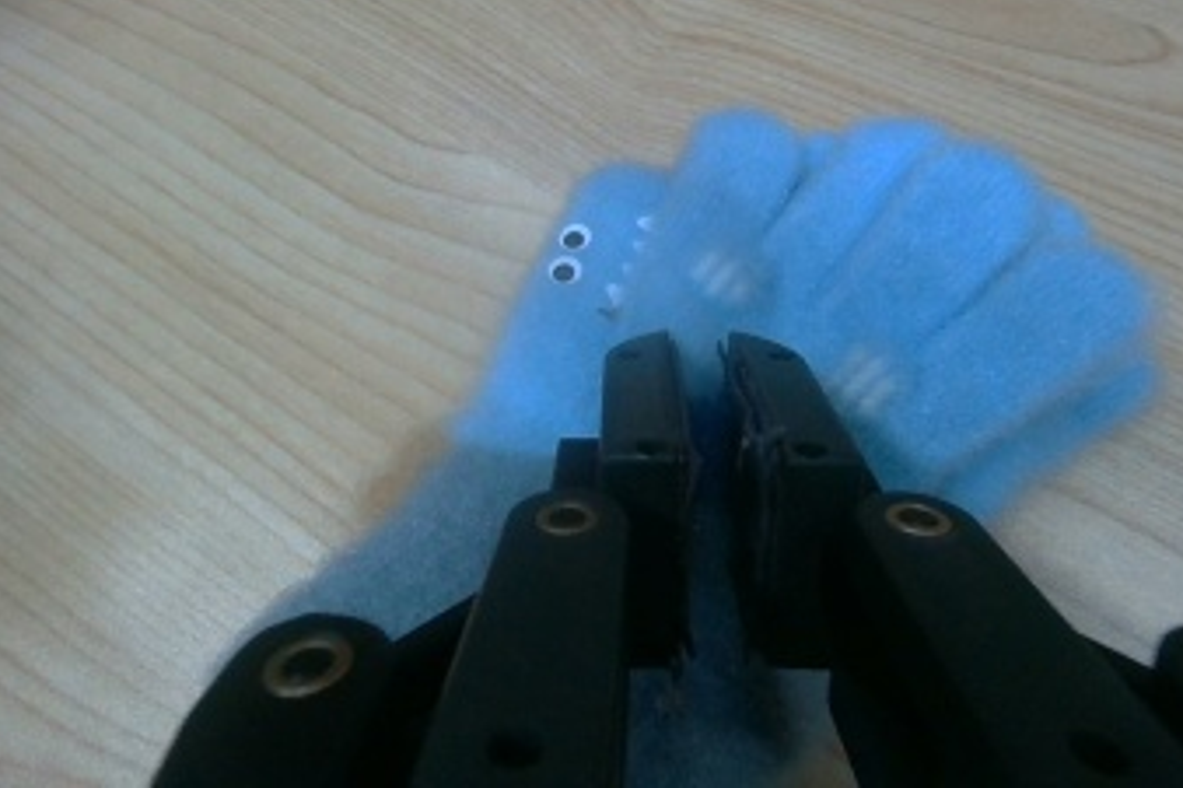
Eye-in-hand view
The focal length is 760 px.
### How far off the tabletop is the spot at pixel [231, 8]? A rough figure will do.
~0 centimeters

